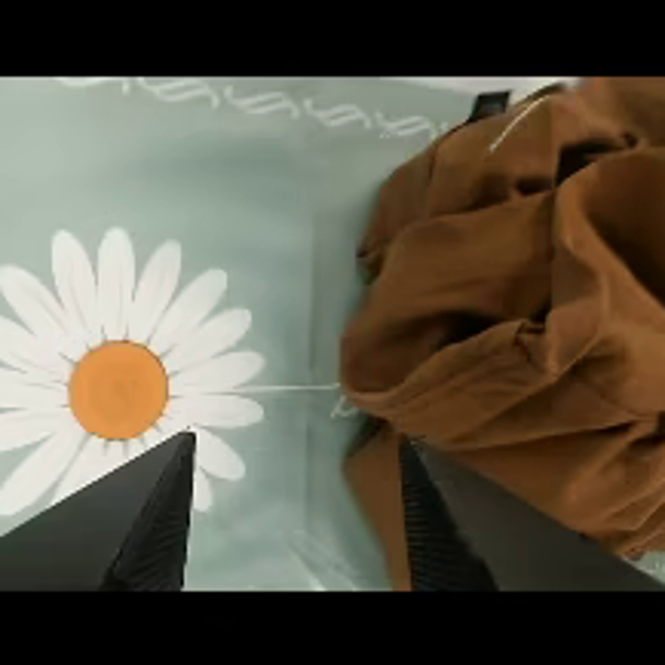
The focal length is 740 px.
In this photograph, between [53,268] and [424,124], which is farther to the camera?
[424,124]

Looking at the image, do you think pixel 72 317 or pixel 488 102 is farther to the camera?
pixel 488 102

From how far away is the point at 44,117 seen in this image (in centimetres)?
25.6

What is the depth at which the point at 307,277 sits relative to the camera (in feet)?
1.024

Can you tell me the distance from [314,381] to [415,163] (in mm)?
101

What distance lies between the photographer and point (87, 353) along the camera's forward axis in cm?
27.0

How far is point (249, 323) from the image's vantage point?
0.301 metres

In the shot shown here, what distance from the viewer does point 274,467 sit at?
31.2cm

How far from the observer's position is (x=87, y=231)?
0.873 ft

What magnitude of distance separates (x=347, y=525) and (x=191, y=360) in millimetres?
108

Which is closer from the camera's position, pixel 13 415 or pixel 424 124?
pixel 13 415

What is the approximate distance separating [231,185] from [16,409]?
0.117 metres

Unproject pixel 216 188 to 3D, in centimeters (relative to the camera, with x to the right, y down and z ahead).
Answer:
(-4.6, -5.7, 28.9)

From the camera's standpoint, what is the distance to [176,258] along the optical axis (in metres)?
0.283

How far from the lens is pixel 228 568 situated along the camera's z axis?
1.000 feet

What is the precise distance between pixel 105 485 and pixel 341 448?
0.240 metres

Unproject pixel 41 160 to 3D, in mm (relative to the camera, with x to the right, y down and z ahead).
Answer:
(-102, -60, 257)

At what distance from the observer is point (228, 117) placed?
0.948 feet

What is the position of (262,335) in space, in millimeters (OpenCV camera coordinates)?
(-29, 1, 304)

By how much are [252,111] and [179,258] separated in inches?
2.61

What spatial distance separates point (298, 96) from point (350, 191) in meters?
0.045
